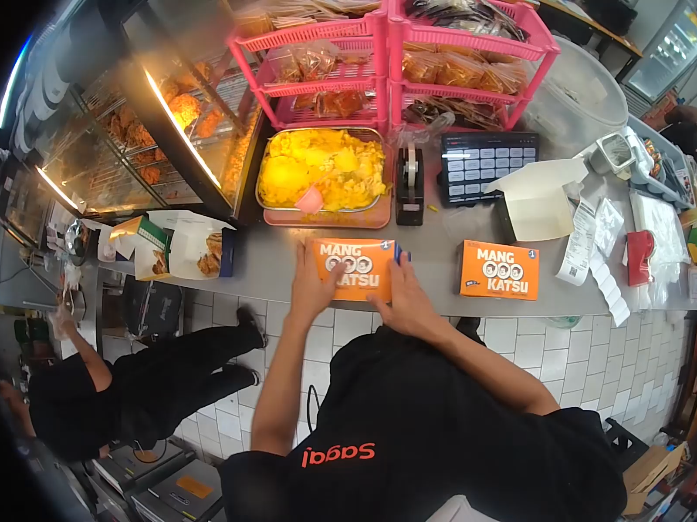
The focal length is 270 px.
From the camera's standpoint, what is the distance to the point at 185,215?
0.63 metres

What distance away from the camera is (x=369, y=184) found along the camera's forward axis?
20.85 inches

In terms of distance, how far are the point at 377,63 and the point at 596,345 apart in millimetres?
1901

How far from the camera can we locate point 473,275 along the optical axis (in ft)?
1.57

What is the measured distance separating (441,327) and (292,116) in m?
0.66

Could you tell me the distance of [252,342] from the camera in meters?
1.45

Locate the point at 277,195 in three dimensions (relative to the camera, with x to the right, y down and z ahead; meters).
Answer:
(-0.164, -0.147, 0.581)

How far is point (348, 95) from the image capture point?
1.934 ft

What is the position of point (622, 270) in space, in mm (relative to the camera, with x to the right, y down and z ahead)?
(765, 35, 457)

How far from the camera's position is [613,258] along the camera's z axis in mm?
461

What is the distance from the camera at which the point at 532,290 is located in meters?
0.45

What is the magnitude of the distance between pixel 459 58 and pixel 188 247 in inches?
31.68

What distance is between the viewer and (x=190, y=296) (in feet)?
4.89

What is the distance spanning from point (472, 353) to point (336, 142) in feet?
1.59

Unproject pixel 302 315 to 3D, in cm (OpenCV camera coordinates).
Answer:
(-7.9, 9.2, 44.9)

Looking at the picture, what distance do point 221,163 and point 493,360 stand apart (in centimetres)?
63.3

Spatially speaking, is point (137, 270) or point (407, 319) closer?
point (407, 319)

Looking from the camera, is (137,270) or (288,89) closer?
(288,89)

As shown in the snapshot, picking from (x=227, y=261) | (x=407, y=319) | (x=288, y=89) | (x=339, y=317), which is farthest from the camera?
(x=339, y=317)

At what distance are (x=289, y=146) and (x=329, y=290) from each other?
337 mm

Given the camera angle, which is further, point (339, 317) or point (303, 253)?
point (339, 317)

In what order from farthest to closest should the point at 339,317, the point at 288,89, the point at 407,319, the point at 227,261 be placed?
the point at 339,317 → the point at 227,261 → the point at 288,89 → the point at 407,319

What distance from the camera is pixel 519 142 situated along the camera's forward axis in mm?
467
